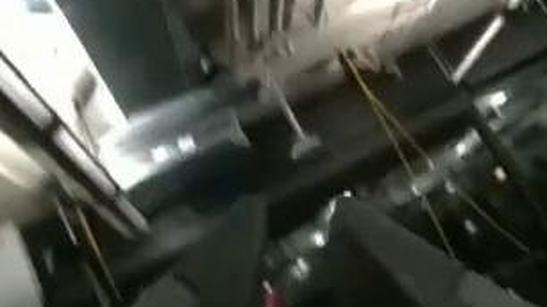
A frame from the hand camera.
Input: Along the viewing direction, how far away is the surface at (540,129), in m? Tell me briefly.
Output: Roughly 4.78m from the viewpoint.
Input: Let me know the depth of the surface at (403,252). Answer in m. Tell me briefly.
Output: Roughly 0.08m from the viewpoint.
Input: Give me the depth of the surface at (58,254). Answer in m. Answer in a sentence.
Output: I'd estimate 3.94m.
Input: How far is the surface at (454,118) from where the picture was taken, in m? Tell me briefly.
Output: 4.91m or so.
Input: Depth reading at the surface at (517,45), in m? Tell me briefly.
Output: 4.99m.
